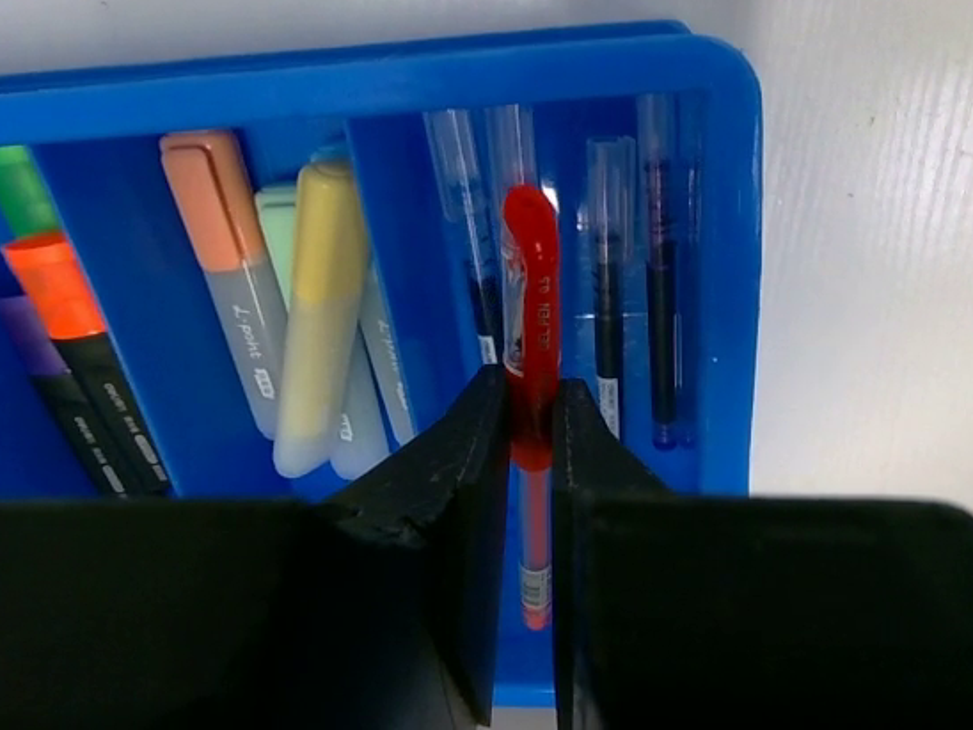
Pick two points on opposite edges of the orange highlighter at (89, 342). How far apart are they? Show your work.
True span ≈ 10.0 cm
Opposite edges: (29, 236), (168, 480)
Span in the image = √((168 − 29)² + (480 − 236)²) = 281 px
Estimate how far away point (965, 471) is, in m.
0.274
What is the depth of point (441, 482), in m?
0.087
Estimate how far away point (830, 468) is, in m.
0.277
